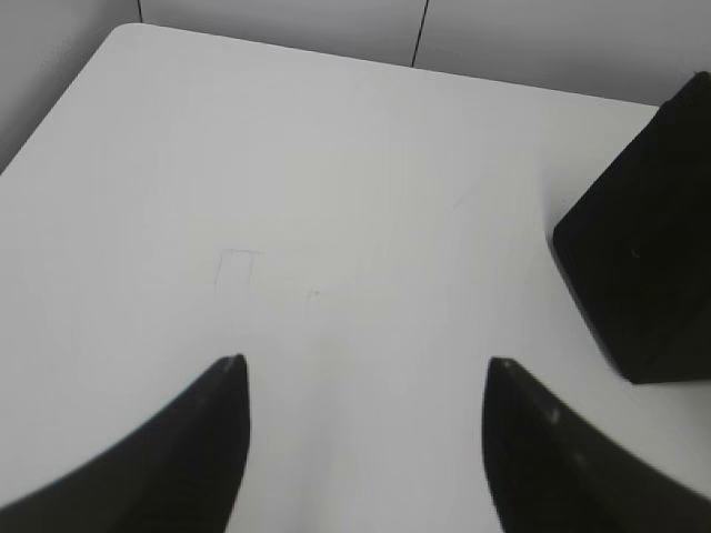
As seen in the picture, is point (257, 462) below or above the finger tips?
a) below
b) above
a
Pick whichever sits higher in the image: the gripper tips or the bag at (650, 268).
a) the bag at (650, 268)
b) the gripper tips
a
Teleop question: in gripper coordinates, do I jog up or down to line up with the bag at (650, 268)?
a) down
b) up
a
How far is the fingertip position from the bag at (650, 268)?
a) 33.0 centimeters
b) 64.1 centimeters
a
